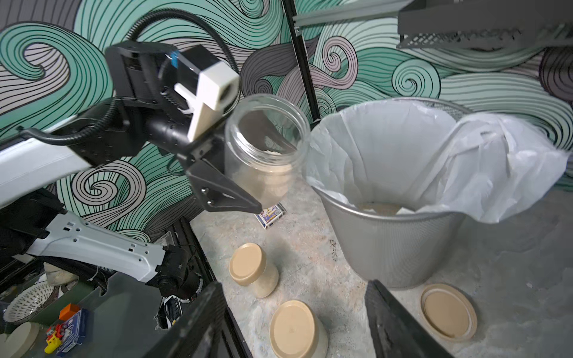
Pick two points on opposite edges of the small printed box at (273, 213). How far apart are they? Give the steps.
True size ≈ 8.9 cm
Edge pixels: (259, 222), (284, 207)
Size in the image = √((284 − 259)² + (222 − 207)²) = 29 px
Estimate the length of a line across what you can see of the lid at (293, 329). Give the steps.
True size ≈ 8.0 cm
Edge pixels: (270, 329), (317, 329)
Size in the image = 317 − 270 = 47 px
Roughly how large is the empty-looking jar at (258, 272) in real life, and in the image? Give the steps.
True size ≈ 12.5 cm
Edge pixels: (234, 252), (275, 287)
Size in the image = √((275 − 234)² + (287 − 252)²) = 54 px
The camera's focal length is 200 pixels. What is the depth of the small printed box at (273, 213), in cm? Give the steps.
Distance from the camera = focal length × true size / size in the image = 200 × 8.9 / 29 = 61.4 cm
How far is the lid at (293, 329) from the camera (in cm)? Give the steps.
Distance from the camera = focal length × true size / size in the image = 200 × 8.0 / 47 = 34.0 cm
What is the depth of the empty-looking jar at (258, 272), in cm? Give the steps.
Distance from the camera = focal length × true size / size in the image = 200 × 12.5 / 54 = 46.3 cm
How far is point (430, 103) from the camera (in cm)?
34.8
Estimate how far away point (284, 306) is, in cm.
35.6
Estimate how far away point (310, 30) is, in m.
0.76
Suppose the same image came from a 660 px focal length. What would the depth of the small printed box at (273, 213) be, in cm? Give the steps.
Distance from the camera = focal length × true size / size in the image = 660 × 8.9 / 29 = 202.6 cm
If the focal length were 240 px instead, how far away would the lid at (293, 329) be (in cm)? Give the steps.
Distance from the camera = focal length × true size / size in the image = 240 × 8.0 / 47 = 40.9 cm
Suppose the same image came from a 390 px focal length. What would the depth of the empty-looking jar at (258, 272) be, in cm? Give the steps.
Distance from the camera = focal length × true size / size in the image = 390 × 12.5 / 54 = 90.3 cm
